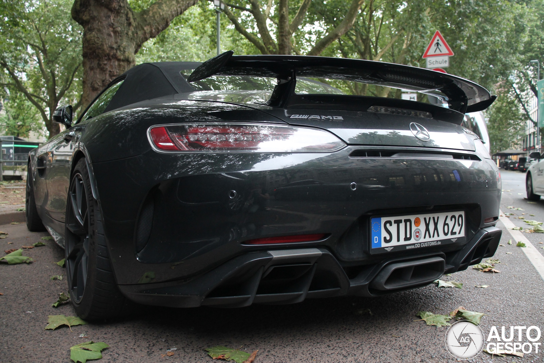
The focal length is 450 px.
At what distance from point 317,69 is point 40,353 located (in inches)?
64.8

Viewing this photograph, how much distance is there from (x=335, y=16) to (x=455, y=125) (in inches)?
793

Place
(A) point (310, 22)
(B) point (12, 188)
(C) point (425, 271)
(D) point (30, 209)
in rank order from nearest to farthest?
(C) point (425, 271) → (D) point (30, 209) → (B) point (12, 188) → (A) point (310, 22)

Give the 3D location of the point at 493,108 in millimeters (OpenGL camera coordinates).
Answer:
(23269, 7626, -47688)

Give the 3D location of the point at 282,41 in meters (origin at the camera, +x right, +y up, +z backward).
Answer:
(0.30, 4.14, -13.43)

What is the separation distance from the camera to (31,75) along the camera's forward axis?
28.5 meters

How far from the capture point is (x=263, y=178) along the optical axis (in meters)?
1.68

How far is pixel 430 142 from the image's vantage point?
2096 millimetres

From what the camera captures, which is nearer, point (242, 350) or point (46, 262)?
point (242, 350)

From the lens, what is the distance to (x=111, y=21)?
6.65 metres

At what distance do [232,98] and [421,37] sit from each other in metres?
14.8

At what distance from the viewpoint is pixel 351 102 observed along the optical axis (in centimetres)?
202

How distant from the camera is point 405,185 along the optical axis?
1.91 meters

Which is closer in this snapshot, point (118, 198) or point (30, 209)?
point (118, 198)

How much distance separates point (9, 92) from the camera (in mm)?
29703

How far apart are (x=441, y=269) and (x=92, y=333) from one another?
1.63 meters

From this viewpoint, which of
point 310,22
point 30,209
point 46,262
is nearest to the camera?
point 46,262

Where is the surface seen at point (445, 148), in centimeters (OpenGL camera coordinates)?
(82, 16, -214)

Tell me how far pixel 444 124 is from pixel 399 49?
23668mm

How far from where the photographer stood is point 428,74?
2.15 metres

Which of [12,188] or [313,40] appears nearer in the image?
[12,188]

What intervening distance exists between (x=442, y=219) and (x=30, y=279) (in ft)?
8.54

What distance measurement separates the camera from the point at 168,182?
170cm
